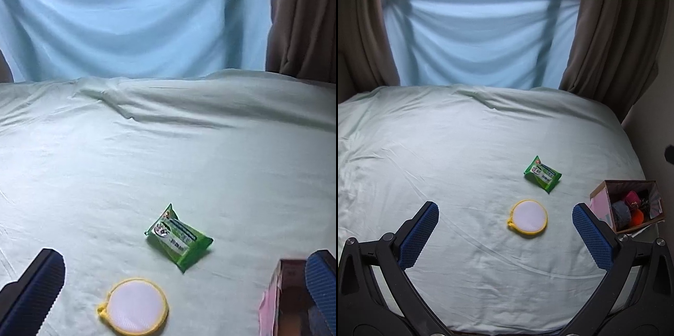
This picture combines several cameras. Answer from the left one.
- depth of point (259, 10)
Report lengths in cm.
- About 79.6 centimeters.
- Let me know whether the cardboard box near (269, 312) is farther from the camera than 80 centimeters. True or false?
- False.
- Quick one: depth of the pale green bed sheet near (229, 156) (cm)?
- About 59.2 centimeters.
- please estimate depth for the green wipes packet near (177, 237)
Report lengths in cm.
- About 46.4 centimeters.
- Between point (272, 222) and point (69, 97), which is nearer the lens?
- Point (272, 222).
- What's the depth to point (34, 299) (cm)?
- About 8.5 centimeters.
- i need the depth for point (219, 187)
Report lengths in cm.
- About 54.8 centimeters.
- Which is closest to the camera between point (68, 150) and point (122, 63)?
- Point (68, 150).
